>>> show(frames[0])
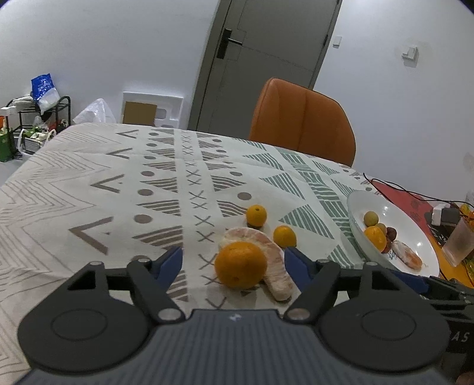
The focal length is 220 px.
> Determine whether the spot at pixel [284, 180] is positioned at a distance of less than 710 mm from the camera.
yes
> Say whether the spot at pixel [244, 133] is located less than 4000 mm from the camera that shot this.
yes
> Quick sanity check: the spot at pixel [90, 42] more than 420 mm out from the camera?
yes
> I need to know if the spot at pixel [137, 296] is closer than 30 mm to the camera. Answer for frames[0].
no
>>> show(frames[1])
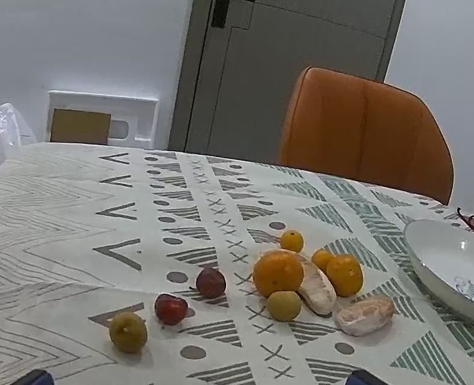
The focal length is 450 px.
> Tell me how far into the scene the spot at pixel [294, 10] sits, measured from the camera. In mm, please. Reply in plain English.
Looking through the camera, the spot at pixel [294, 10] is about 1759 mm away.
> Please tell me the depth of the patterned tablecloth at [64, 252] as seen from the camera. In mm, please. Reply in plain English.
The patterned tablecloth at [64, 252] sits 367 mm from the camera.
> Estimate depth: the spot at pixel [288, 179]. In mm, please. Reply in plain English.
The distance between the lens and the spot at pixel [288, 179] is 667 mm.
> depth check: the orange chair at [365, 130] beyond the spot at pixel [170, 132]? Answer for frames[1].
no
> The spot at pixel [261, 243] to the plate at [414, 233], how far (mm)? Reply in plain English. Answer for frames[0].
The straight-line distance between the spot at pixel [261, 243] and the plate at [414, 233] is 322 mm.
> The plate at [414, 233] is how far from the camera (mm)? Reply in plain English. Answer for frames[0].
From the lens, the plate at [414, 233] is about 304 mm away.
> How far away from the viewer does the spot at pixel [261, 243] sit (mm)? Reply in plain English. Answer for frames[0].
Along the camera's viewing axis, the spot at pixel [261, 243] is 212 mm out.
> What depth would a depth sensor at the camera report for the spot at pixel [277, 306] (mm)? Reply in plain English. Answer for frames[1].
The estimated depth of the spot at pixel [277, 306] from the camera is 350 mm.
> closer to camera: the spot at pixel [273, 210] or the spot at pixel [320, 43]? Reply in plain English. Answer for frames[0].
For the spot at pixel [273, 210] versus the spot at pixel [320, 43], closer to the camera is the spot at pixel [273, 210].
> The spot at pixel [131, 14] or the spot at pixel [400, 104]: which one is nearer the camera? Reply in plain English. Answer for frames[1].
Of the spot at pixel [131, 14] and the spot at pixel [400, 104], the lower depth value goes to the spot at pixel [400, 104].
